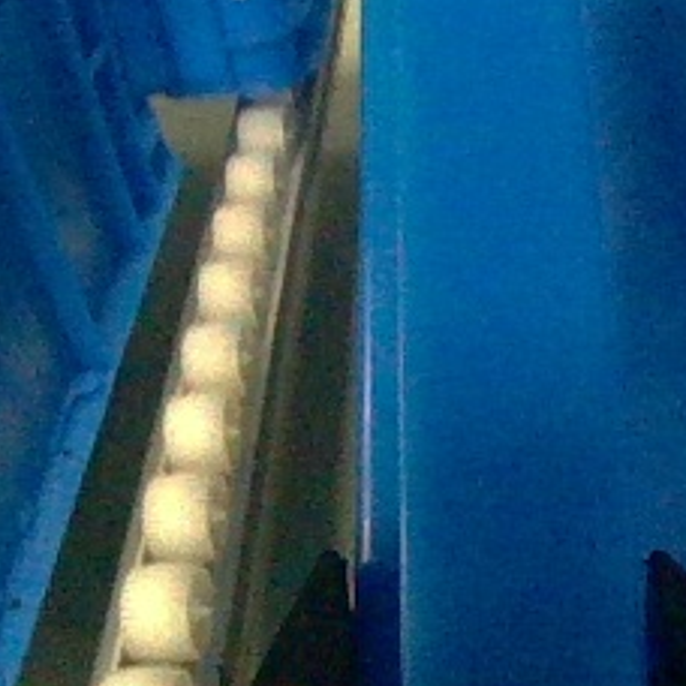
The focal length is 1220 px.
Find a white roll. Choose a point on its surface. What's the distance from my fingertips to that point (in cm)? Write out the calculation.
Where the fingertips would meet: pixel (503, 602), depth ≈ 10.0 cm
White roll: pixel (166, 597), depth ≈ 36.9 cm
Forward = object depth - fingertip depth = 36.9 - 10.0 = 26.9 cm
Right of the fingertips ≈ -7.8 cm
Down from the fingertips ≈ 5.9 cm
Distance = √(forward² + right² + down²) = √(26.9² + (-7.8)² + 5.9²) = 28.6 cm
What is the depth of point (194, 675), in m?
0.35
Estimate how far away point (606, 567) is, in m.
0.08
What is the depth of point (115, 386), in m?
0.47
